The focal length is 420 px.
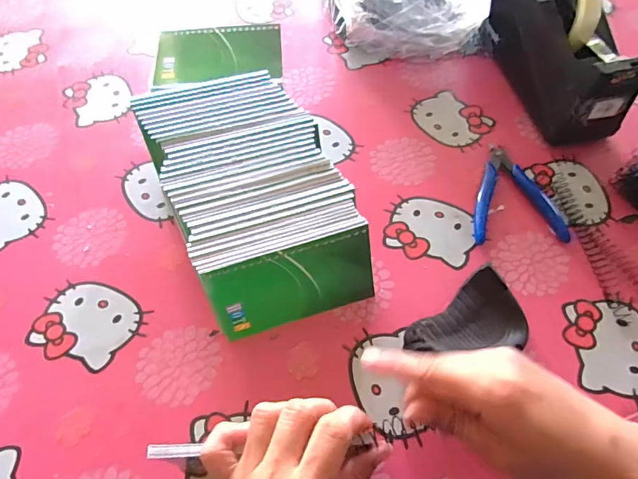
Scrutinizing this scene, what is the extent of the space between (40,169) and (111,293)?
17.7cm

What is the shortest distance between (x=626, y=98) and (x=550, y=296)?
0.694 feet

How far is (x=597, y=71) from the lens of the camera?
0.372m

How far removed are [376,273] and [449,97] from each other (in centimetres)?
24.2

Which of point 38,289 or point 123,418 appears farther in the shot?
point 38,289

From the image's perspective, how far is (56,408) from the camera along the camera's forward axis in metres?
0.336

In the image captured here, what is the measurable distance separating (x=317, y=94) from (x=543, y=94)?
0.242 meters

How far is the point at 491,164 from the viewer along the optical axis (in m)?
0.432

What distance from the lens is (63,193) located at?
1.422 ft

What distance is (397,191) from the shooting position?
427mm

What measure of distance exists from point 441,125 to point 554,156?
121mm

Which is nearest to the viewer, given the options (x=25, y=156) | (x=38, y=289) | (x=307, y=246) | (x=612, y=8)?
(x=307, y=246)

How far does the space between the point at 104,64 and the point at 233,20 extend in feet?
0.571

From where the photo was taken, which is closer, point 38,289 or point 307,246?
point 307,246

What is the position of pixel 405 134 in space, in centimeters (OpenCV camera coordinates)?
(9.5, -11.6, 46.3)

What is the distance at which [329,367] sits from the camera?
1.135 feet

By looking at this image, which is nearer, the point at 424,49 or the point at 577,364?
the point at 577,364

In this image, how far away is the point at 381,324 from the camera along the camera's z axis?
363 mm

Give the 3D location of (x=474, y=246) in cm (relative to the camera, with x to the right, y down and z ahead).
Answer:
(14.3, 0.6, 38.9)

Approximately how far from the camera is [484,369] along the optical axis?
227 millimetres

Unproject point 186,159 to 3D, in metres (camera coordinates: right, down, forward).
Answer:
(-0.112, -0.067, 0.360)

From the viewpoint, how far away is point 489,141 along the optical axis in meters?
0.451

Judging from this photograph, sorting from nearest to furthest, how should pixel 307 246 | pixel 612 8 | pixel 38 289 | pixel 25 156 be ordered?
pixel 307 246 < pixel 38 289 < pixel 25 156 < pixel 612 8
